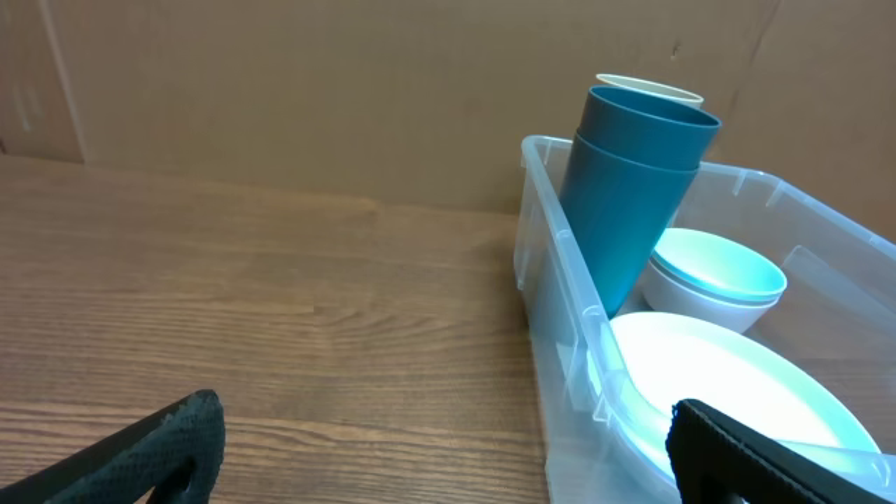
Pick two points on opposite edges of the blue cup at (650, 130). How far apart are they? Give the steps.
Physical size ≈ 8.3 cm
Edge pixels: (582, 113), (709, 145)
Apparent size = √((709 - 582)² + (145 - 113)²) = 131 px
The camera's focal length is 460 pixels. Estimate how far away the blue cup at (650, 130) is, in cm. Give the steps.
Distance = focal length · physical size / apparent size = 460 · 8.3 / 131 = 29.1 cm
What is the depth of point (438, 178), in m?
0.604
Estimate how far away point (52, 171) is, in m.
0.543
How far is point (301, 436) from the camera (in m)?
0.277
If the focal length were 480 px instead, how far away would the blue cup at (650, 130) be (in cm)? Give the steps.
Distance = focal length · physical size / apparent size = 480 · 8.3 / 131 = 30.4 cm
